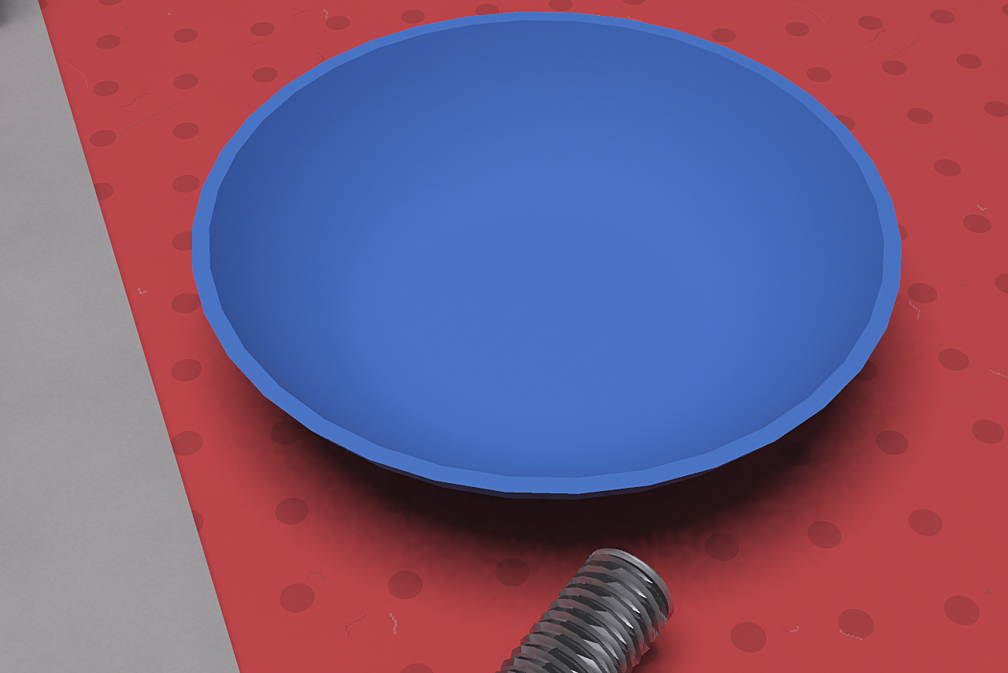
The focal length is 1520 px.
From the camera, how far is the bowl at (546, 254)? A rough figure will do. around 298 millimeters
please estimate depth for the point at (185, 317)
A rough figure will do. around 292 millimeters
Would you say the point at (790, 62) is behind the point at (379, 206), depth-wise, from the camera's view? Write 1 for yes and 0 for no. 1
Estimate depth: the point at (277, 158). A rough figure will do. around 290 millimeters
